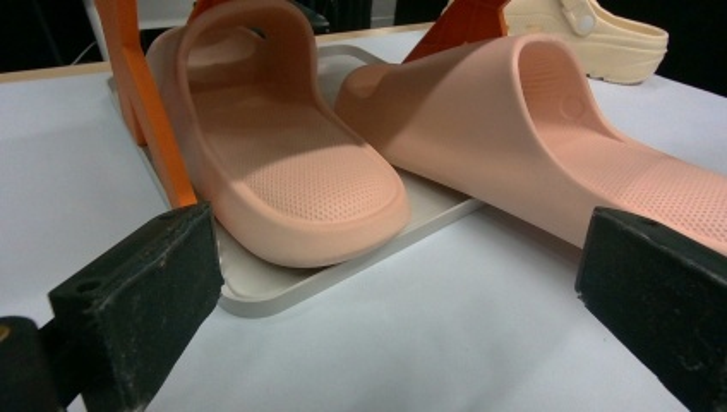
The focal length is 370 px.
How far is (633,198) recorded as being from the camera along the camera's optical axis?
0.167 m

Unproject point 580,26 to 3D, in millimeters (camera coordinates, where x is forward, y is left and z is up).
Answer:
(414, -243, 201)

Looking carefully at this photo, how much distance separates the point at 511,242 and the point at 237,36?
0.834 ft

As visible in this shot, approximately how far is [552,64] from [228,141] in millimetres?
183

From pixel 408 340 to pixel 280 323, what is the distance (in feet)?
0.176

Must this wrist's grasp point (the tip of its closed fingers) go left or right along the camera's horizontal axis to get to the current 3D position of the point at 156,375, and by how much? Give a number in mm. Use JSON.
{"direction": "left", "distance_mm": 48}

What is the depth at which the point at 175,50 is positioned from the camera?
0.618 ft

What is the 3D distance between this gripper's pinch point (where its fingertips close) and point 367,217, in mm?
46

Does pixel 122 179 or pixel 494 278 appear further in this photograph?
pixel 122 179

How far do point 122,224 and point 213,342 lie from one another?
0.289ft

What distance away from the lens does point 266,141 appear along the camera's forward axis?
0.190m

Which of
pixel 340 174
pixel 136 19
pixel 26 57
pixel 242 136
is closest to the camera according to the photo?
pixel 136 19

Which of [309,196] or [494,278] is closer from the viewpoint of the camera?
[309,196]

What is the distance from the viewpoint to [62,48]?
1.323 m

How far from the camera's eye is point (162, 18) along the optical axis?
154.6 cm

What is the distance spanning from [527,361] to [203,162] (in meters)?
0.168

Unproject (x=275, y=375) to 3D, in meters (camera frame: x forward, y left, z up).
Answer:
(0.138, 0.033, -0.063)

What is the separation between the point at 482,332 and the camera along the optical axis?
0.160 meters

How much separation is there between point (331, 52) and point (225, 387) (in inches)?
13.64

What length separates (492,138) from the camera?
18.9cm

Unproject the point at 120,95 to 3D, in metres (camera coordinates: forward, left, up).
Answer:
(0.198, 0.130, 0.060)

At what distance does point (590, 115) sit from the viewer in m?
0.220

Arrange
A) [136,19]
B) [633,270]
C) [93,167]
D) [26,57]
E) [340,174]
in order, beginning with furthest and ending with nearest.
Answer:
1. [26,57]
2. [93,167]
3. [340,174]
4. [136,19]
5. [633,270]

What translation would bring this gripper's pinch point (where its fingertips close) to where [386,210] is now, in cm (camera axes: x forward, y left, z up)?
(5.2, -0.1, 0.6)

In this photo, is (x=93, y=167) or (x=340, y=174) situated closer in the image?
(x=340, y=174)

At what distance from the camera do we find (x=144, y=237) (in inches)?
2.93

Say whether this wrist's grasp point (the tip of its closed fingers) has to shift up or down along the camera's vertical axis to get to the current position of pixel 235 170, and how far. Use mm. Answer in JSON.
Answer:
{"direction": "up", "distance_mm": 24}
